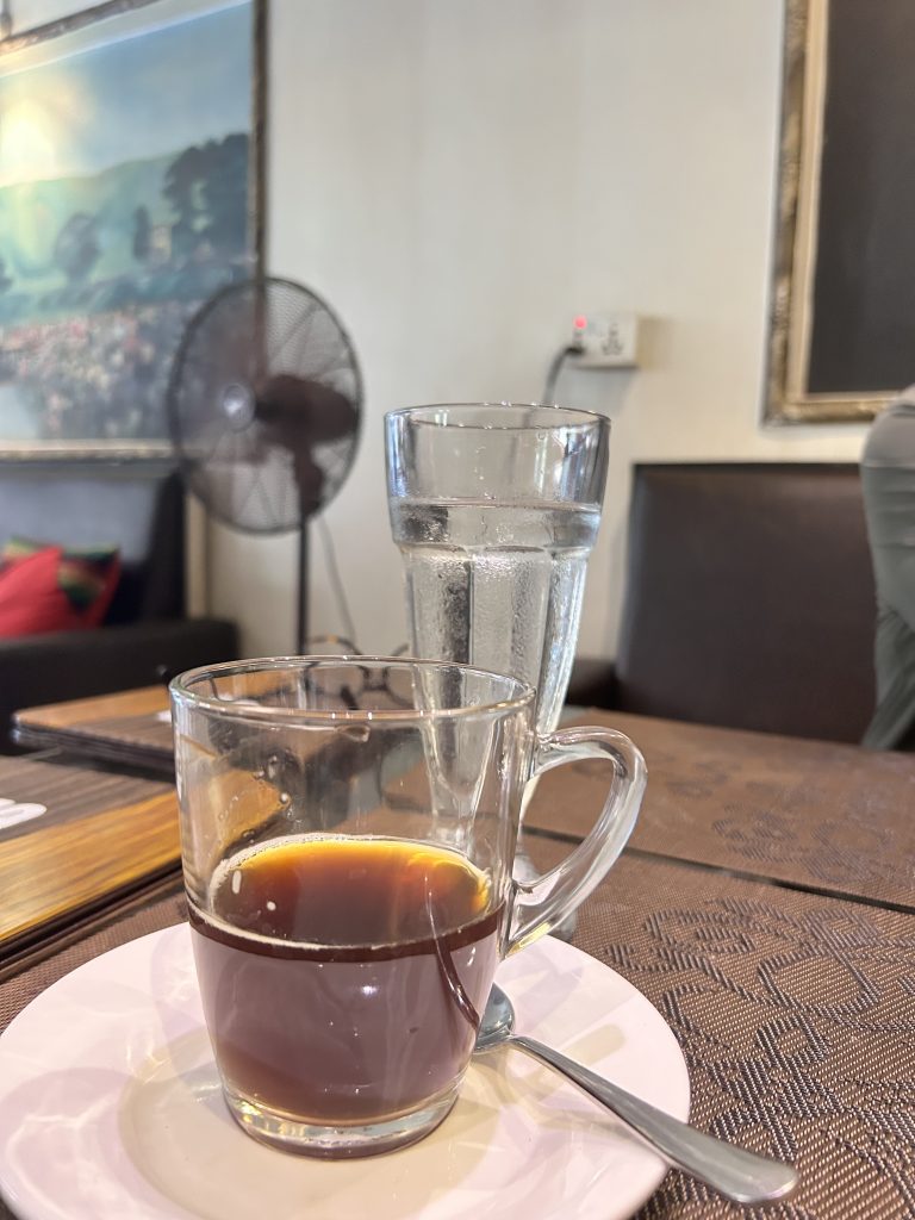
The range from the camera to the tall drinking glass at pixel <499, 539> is thirty centimetres.
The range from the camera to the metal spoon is twenty-four centimetres.
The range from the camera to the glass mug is twenty-five centimetres.
